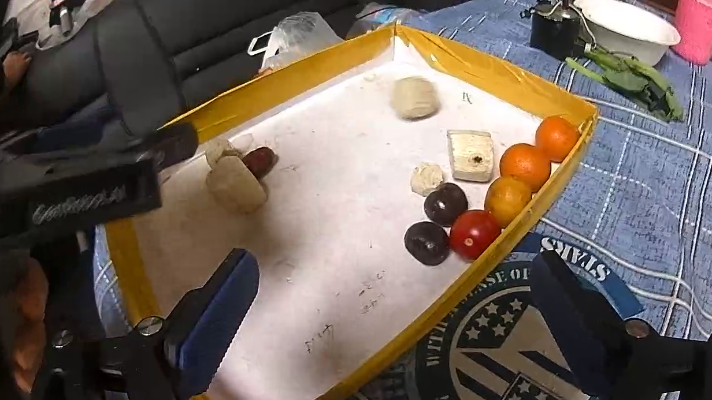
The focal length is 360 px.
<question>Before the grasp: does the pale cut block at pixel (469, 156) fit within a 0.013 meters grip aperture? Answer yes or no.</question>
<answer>No.</answer>
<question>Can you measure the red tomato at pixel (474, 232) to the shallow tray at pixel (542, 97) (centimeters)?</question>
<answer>Around 15.1 centimeters.</answer>
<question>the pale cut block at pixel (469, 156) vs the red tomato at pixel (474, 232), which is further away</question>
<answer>The pale cut block.</answer>
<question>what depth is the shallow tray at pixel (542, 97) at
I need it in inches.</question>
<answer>Around 10.8 inches.</answer>
